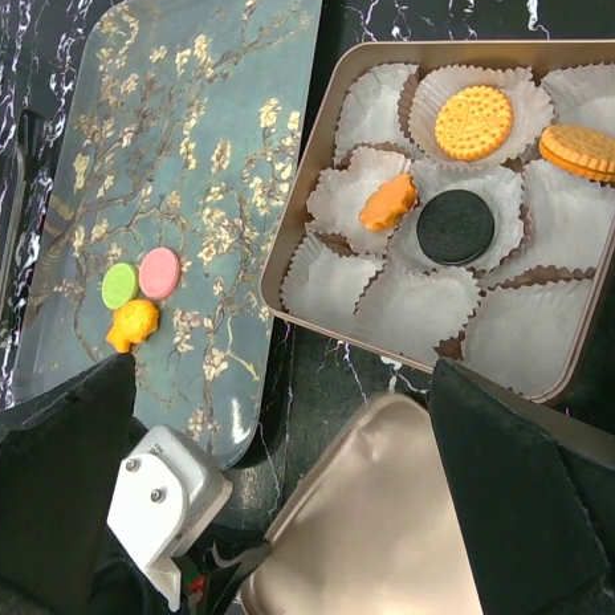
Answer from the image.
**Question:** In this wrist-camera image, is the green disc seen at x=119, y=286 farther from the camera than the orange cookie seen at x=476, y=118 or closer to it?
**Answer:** farther

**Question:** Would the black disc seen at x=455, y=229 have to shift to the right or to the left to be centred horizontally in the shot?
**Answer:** left

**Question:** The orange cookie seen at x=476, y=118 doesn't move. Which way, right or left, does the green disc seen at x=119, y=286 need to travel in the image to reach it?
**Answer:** right

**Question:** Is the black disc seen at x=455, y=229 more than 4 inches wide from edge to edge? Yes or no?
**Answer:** No

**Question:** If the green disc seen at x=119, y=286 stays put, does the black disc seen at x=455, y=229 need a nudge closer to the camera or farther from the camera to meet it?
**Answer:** farther

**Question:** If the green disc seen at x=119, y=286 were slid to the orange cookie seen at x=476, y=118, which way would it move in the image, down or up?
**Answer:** up

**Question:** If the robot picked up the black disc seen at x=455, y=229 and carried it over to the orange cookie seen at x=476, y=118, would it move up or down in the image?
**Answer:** up

